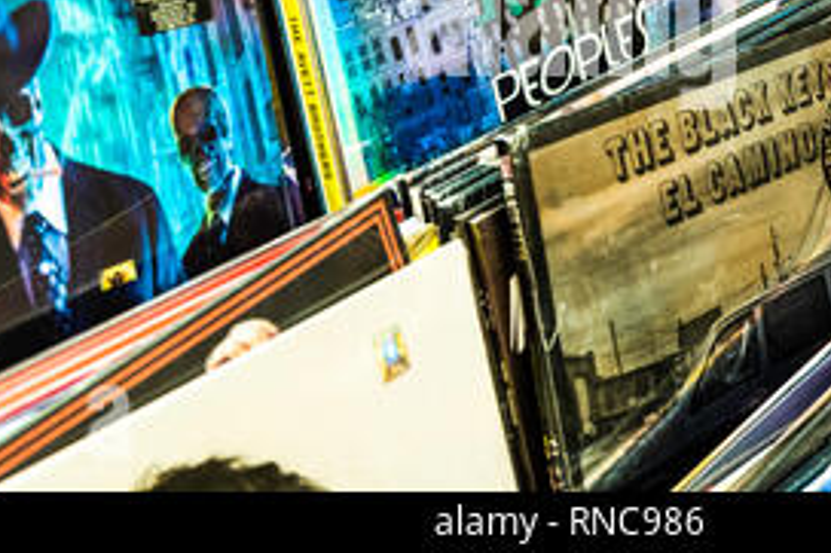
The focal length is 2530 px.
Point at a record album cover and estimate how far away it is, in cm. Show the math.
Position in the image: (325, 420)
Edges: (1, 487), (484, 365)
Size in the image = √((484 − 1)² + (487 − 365)²) = 498 px
True size ≈ 29.0 cm
Depth = focal length × true size ÷ size in the image = 2530 × 29.0 ÷ 498 = 147.3 cm
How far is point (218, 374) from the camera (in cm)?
141.2
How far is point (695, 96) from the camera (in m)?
1.657
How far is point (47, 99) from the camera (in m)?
1.484
